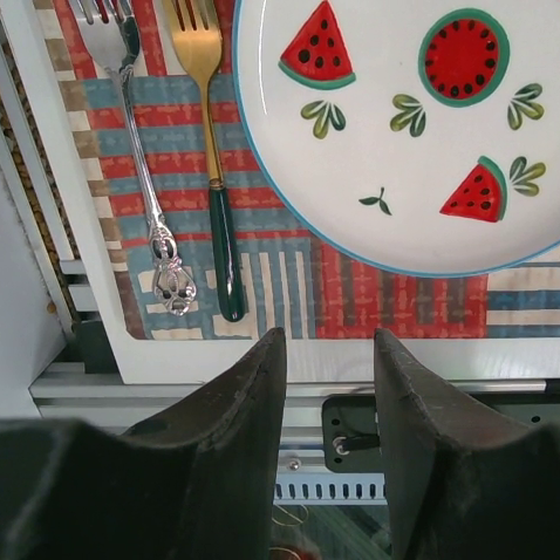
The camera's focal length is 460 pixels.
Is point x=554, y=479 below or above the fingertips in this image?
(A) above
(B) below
(B) below
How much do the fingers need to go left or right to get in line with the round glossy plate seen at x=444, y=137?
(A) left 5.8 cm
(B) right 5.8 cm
(B) right 5.8 cm
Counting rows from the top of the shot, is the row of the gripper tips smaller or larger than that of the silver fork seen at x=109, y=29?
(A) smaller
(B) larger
(B) larger
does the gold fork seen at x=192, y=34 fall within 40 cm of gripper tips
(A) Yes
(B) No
(A) Yes
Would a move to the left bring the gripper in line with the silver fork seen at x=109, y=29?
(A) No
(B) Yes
(B) Yes
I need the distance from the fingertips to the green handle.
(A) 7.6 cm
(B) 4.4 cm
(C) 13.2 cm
(C) 13.2 cm
